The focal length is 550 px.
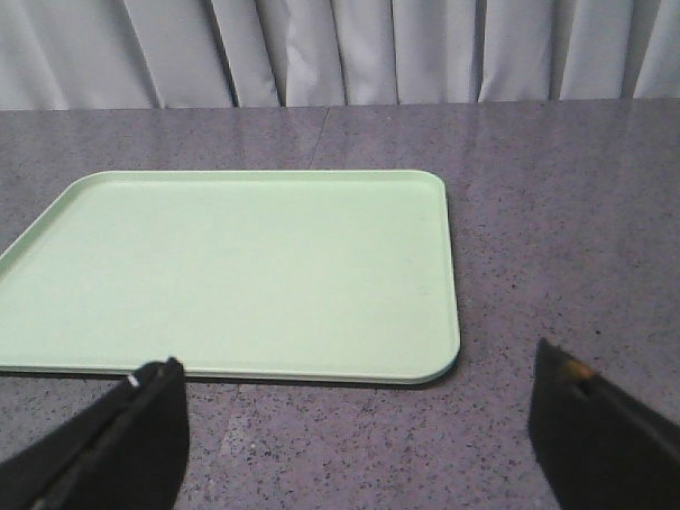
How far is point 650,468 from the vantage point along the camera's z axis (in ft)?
0.241

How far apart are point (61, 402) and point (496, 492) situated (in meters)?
0.268

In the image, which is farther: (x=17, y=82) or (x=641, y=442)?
(x=17, y=82)

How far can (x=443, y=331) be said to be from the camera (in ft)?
1.239

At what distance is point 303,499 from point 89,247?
306 millimetres

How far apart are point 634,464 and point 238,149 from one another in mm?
597

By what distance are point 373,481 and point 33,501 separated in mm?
255

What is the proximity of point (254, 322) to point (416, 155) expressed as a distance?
0.293 metres

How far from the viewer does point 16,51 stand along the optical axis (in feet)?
2.407

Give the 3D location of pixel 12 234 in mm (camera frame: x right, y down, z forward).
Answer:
(-301, -19, 516)

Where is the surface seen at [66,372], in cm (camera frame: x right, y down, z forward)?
(-18.2, 7.8, 37.5)

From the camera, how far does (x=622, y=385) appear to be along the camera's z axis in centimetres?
33.8

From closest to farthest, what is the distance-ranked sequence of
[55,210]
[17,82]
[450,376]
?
[450,376] → [55,210] → [17,82]

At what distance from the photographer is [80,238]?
49.7cm

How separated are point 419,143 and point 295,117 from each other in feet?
0.570

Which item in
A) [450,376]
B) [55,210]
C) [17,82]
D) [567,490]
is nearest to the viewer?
[567,490]

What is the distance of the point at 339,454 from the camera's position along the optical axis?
0.313 m

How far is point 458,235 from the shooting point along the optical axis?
472 millimetres

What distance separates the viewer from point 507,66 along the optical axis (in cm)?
67.7

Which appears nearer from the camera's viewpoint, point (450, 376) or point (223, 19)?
point (450, 376)

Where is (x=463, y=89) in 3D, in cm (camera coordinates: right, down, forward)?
(15.8, -21.1, 70.3)

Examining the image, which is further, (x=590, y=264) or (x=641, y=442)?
(x=590, y=264)

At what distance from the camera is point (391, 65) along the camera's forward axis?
0.697 m
